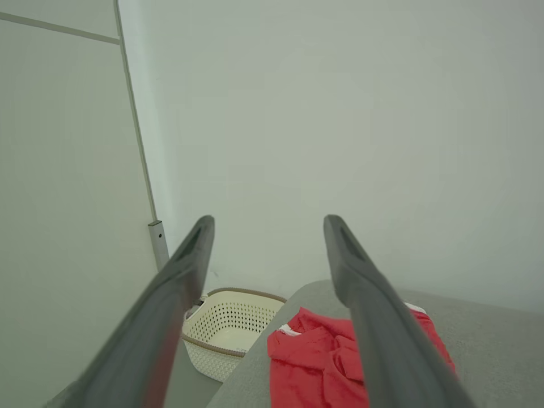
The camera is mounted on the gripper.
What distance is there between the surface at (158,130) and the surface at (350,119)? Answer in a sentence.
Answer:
The surface at (158,130) and the surface at (350,119) are 57.0 centimeters apart.
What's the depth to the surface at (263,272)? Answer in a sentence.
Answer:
The distance from the camera to the surface at (263,272) is 77.6 centimeters.
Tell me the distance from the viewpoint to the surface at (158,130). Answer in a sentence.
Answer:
The distance from the camera to the surface at (158,130) is 82.6 centimeters.
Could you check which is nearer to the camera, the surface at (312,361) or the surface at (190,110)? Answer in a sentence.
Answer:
Weighing the surface at (312,361) against the surface at (190,110) for camera distance, the nearer is the surface at (312,361).
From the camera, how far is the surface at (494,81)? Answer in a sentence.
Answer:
The photo places the surface at (494,81) at a depth of 44.8 centimeters.
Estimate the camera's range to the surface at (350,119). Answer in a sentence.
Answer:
In this image, the depth of the surface at (350,119) is roughly 56.9 centimeters.
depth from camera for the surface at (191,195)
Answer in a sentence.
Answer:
The distance between the lens and the surface at (191,195) is 82.9 centimeters.
